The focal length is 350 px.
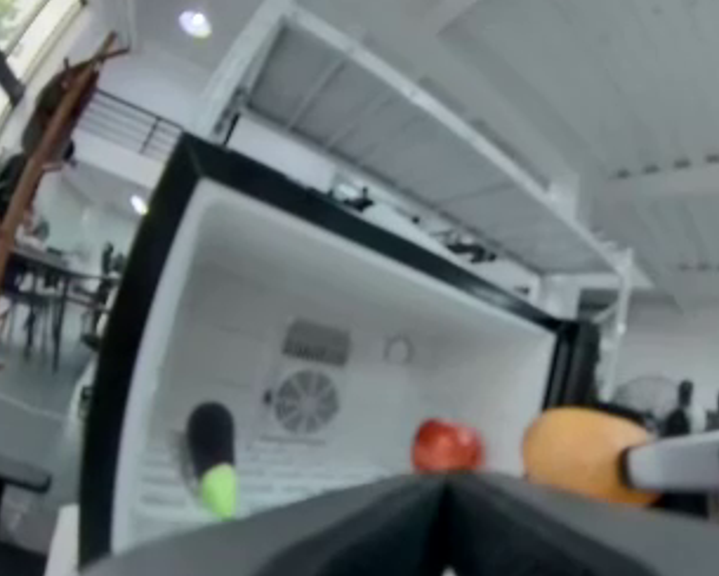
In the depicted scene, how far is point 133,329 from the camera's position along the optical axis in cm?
18.3

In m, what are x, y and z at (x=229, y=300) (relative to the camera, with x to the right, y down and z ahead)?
(-0.146, 0.014, 0.402)

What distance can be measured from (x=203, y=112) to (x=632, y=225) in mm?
3483

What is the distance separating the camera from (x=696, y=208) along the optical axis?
207.3cm

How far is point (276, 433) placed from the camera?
41.7 cm

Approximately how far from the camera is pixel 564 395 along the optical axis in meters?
0.343

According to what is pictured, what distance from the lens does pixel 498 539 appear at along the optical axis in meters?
0.074

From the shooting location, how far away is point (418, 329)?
512mm

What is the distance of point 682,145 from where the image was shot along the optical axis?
1.624m

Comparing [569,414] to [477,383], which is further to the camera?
[477,383]

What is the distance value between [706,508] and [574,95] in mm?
2339

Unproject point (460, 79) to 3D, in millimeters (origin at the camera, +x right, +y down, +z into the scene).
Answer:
(512, -1157, 1734)

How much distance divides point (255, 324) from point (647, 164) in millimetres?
2823

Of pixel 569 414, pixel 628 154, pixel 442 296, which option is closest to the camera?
pixel 569 414

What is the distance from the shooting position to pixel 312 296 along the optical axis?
44.4cm

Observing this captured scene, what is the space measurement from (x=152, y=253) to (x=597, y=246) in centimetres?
172.8

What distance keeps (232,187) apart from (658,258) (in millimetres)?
4287

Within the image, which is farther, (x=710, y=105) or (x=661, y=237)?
(x=661, y=237)

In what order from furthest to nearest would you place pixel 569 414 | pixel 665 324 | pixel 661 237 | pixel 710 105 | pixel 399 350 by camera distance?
pixel 665 324
pixel 661 237
pixel 710 105
pixel 399 350
pixel 569 414

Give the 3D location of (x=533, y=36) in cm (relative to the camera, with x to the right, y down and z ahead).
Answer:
(85.4, -135.2, 149.7)

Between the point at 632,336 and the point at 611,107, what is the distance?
3.844 m

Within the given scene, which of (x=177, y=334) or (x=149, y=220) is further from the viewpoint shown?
(x=177, y=334)

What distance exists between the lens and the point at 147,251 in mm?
186
